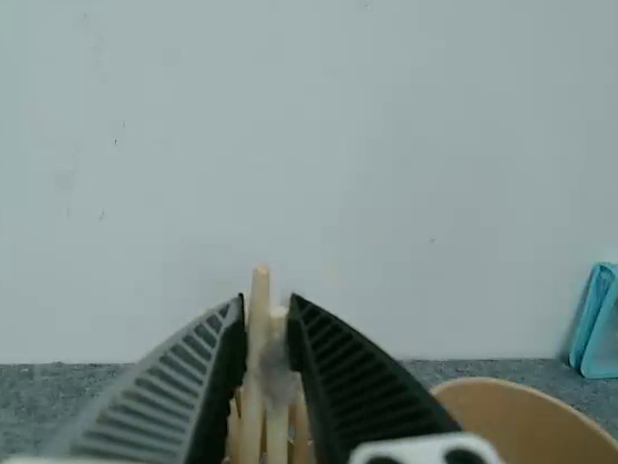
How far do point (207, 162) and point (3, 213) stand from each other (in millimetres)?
138

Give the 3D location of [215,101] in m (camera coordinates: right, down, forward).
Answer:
(-0.060, -0.084, 0.319)

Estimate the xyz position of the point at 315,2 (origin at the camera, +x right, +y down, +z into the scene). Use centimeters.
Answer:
(0.4, -14.0, 30.5)

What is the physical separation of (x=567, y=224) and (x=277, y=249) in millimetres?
247

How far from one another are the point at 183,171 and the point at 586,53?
296mm

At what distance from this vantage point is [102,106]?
0.307 m

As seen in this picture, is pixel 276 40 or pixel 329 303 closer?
pixel 276 40

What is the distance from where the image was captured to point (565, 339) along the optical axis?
0.488 m

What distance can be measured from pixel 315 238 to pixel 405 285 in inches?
3.79

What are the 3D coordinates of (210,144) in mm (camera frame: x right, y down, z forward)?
(-65, -58, 331)

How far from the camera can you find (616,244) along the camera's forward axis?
44.5cm

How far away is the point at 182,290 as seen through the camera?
379 millimetres

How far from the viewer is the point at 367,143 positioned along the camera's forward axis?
0.357m

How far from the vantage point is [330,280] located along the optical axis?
0.405 metres

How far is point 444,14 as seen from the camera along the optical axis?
0.327 m

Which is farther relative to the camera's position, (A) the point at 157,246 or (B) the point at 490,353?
(B) the point at 490,353

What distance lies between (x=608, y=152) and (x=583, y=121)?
40 millimetres

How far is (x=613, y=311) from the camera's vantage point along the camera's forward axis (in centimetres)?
46.2

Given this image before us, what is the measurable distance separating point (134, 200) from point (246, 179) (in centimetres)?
7.7

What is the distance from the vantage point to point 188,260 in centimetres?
36.8

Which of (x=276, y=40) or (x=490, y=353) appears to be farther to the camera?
(x=490, y=353)
